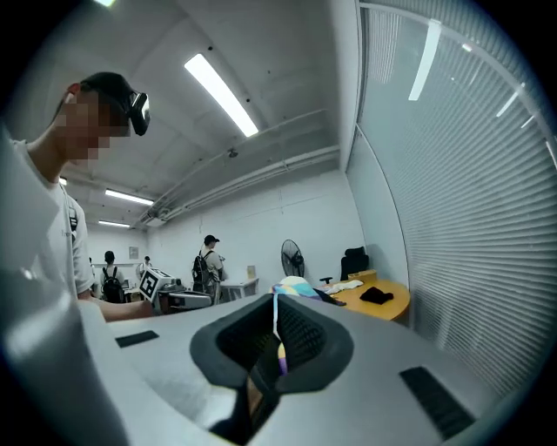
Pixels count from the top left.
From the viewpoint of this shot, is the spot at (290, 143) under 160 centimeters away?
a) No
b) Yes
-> a)
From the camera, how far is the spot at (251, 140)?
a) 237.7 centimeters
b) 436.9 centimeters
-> a)
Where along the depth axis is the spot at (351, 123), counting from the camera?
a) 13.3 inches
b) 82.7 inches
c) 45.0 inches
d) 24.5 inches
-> c)
